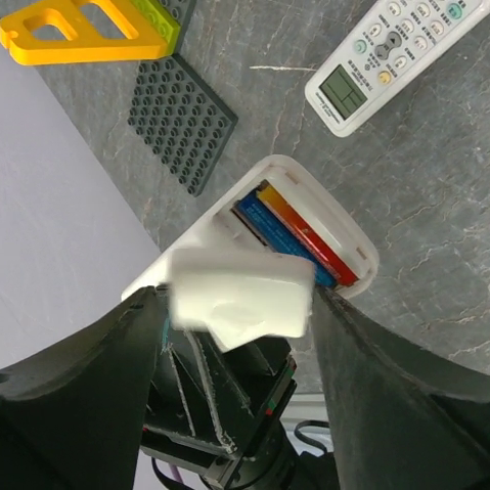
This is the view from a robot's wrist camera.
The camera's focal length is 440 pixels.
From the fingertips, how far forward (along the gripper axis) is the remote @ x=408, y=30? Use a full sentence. The approach depth from the fingertips to the remote @ x=408, y=30 is about 17.6 cm.
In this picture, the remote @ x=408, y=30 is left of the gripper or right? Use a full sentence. To center on the remote @ x=408, y=30, the arm must translate right.
